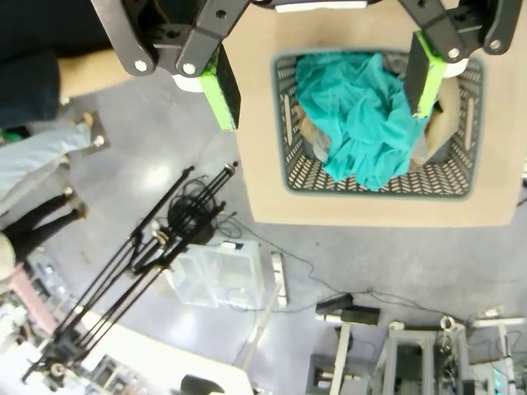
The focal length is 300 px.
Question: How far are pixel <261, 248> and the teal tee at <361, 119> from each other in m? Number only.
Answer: 1.66

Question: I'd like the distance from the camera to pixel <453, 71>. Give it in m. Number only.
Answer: 0.09

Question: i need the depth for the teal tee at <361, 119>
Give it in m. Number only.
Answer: 0.30

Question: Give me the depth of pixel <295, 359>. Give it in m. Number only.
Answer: 2.51

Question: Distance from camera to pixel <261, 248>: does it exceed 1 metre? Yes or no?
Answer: yes

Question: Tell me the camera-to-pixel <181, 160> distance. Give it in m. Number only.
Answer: 1.75

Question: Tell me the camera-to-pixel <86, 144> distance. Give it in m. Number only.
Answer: 1.73

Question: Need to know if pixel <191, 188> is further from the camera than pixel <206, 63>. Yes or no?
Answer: yes

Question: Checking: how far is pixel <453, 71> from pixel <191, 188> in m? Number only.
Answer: 1.81

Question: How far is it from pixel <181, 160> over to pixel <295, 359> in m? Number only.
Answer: 2.09

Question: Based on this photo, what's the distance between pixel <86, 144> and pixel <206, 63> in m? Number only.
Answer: 2.02

